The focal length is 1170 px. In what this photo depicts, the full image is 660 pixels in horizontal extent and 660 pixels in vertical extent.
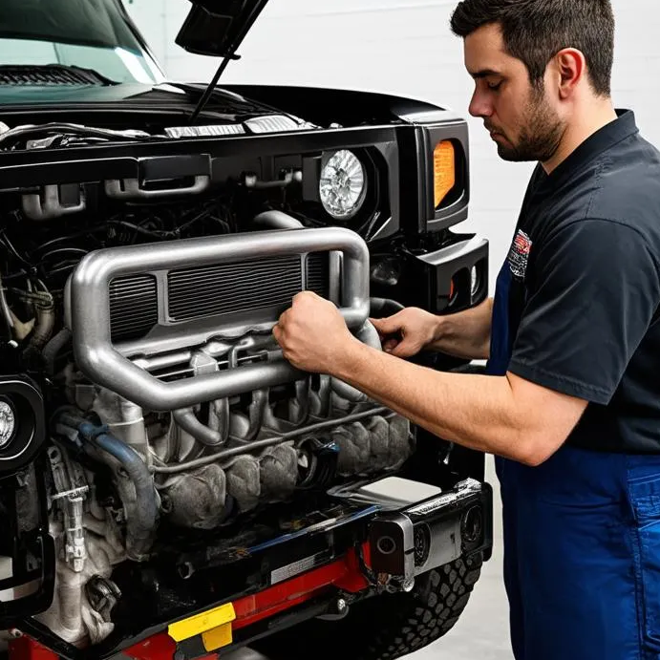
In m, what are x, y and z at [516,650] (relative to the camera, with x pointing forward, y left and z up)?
(2.30, -0.36, -0.62)

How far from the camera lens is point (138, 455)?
78.1 inches

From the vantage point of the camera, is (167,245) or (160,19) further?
(160,19)

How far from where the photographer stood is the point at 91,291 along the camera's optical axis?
191cm

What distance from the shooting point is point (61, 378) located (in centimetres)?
207

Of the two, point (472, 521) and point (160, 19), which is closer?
point (472, 521)

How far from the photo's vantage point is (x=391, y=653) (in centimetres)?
321

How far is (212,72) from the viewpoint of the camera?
9012mm

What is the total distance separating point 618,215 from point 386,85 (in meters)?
6.37

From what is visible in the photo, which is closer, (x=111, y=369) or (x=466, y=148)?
(x=111, y=369)

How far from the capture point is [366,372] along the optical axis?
2.02 m

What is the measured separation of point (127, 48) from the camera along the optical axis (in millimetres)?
3600

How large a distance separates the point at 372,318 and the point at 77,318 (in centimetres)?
84

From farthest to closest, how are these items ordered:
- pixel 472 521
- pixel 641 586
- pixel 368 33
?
pixel 368 33, pixel 472 521, pixel 641 586

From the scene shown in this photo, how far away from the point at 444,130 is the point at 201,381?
0.99m

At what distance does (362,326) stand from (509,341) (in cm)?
31

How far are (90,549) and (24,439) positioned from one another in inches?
12.7

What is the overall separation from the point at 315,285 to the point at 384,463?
437mm

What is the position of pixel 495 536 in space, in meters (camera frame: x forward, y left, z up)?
(4.59, -0.64, -0.80)

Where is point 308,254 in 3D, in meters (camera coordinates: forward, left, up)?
(2.32, 0.04, 0.15)

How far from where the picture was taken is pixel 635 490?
193 cm

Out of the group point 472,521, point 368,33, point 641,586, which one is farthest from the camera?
point 368,33

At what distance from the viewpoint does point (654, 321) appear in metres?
1.95
